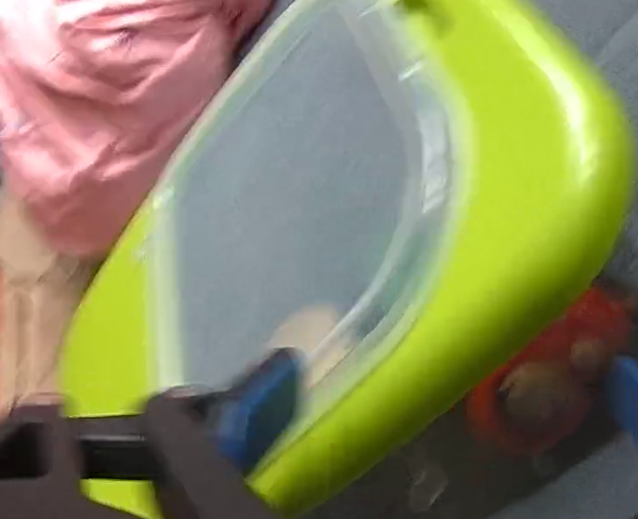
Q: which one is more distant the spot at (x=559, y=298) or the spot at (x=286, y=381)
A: I'd go with the spot at (x=559, y=298).
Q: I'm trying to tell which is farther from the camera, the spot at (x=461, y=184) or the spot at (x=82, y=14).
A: The spot at (x=82, y=14) is the farther one.
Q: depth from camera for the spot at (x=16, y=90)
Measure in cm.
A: 76.2 cm or so.
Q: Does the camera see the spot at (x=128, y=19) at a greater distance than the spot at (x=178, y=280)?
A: Yep.
